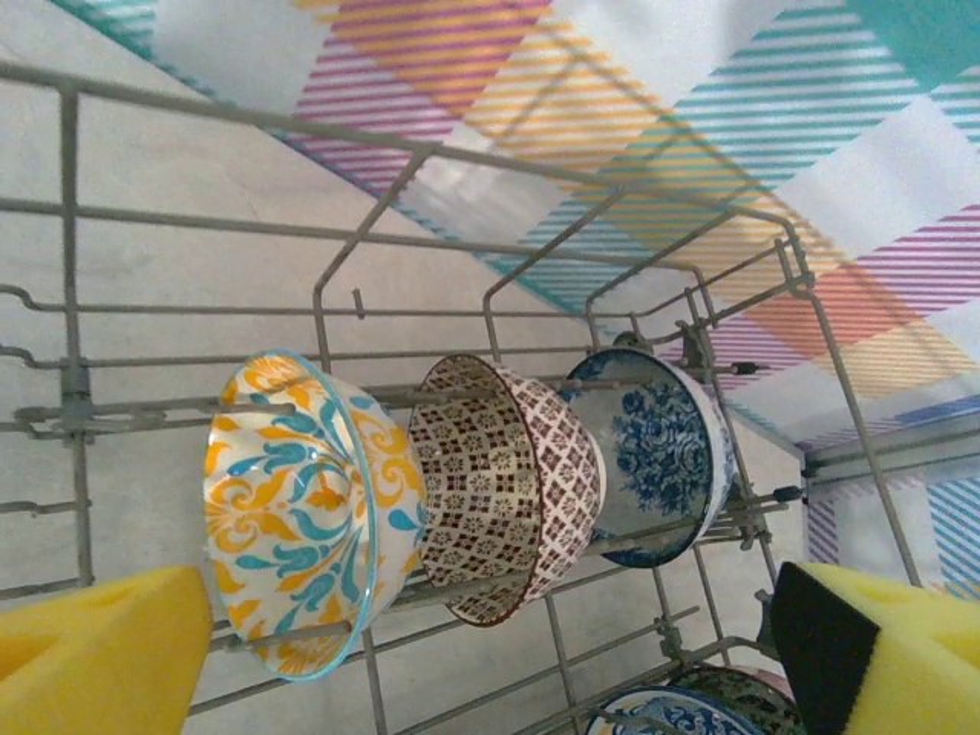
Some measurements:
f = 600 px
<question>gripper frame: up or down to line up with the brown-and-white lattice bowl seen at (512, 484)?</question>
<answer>down</answer>
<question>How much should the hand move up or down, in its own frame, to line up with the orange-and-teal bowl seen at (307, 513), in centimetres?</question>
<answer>down: 10.9</answer>
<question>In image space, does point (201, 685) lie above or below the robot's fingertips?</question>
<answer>below</answer>
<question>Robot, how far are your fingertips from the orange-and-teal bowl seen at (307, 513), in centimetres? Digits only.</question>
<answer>20.4</answer>
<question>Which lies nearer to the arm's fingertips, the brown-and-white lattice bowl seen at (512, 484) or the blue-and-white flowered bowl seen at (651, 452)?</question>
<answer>brown-and-white lattice bowl</answer>
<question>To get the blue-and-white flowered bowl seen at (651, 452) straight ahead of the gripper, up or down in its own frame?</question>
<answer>down</answer>
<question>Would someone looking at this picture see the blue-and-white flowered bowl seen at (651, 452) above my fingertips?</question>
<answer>yes</answer>
